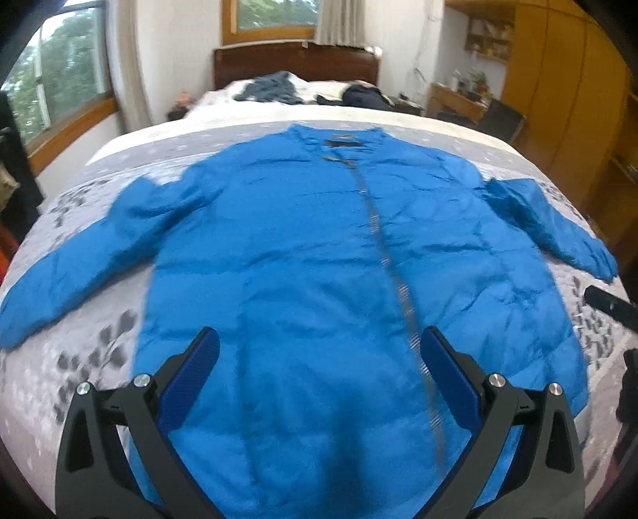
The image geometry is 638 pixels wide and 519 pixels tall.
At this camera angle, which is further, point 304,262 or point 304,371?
point 304,262

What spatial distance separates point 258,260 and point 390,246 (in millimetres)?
123

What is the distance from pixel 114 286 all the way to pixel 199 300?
136 millimetres

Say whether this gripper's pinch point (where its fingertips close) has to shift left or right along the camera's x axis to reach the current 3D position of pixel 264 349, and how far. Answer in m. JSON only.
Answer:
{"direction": "left", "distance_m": 0.038}

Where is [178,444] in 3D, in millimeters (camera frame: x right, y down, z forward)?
(-92, 118, 107)

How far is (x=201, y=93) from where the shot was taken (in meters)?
2.03

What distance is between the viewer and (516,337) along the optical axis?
162mm

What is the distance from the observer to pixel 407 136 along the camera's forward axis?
47.5 centimetres

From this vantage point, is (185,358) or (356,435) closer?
(185,358)

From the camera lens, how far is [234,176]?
0.30 meters

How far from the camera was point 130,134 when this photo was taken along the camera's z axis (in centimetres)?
54.3

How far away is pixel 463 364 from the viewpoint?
74 millimetres

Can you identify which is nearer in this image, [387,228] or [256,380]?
[256,380]

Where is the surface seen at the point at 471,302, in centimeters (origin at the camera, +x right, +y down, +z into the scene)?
(13.1, 3.4, 18.2)

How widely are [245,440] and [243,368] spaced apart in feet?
0.16

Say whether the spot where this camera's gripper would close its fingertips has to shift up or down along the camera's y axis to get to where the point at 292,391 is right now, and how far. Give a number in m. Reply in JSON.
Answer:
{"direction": "down", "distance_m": 0.046}

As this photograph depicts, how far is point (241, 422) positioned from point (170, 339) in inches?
3.21

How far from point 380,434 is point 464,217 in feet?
0.86

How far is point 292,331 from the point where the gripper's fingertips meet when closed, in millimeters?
42

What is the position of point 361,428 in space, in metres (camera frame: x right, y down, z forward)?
(0.026, 0.103, 0.127)

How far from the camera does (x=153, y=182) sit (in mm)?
259

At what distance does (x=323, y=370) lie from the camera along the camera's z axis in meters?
0.15

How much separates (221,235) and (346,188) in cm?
16.1

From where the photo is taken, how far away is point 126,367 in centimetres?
15.2

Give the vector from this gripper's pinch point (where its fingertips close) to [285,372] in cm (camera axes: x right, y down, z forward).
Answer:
(-2.3, 3.6, 1.7)

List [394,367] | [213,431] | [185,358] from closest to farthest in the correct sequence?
[185,358] → [213,431] → [394,367]

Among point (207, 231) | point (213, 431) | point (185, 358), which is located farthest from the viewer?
point (207, 231)
